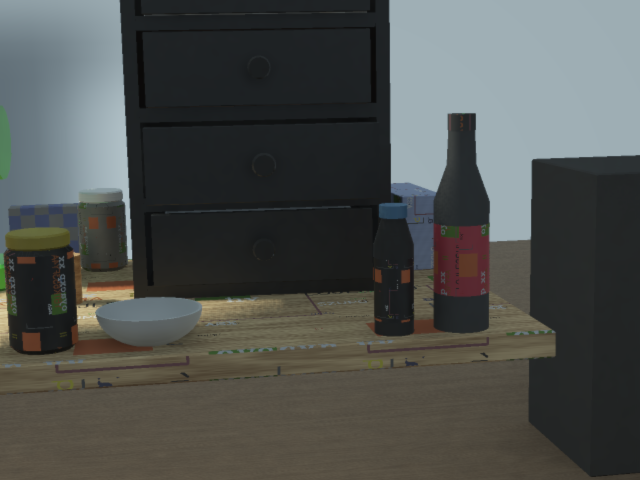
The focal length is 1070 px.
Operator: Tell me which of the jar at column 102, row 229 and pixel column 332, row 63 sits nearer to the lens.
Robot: Pixel column 332, row 63.
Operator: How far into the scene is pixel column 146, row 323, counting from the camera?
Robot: Around 106.9 centimetres.
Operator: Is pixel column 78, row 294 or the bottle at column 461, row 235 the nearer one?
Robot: The bottle at column 461, row 235.
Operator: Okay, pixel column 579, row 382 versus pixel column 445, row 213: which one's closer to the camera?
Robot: Pixel column 445, row 213.
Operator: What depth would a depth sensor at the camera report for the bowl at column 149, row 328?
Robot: Around 107.1 centimetres.
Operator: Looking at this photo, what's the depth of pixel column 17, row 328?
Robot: Around 107.4 centimetres.
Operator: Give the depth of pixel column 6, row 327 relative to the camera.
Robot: Around 119.9 centimetres.
